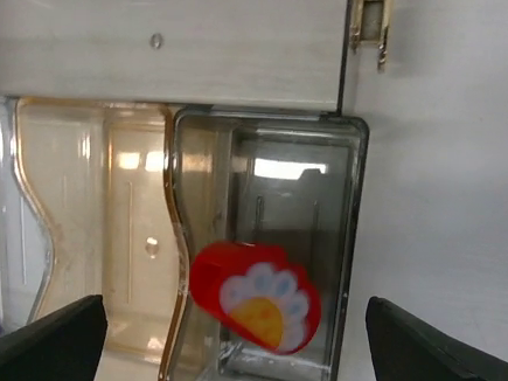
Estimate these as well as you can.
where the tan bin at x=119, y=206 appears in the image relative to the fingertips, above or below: above
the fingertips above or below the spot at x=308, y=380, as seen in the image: above
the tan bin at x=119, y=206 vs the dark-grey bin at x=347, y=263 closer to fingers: the dark-grey bin
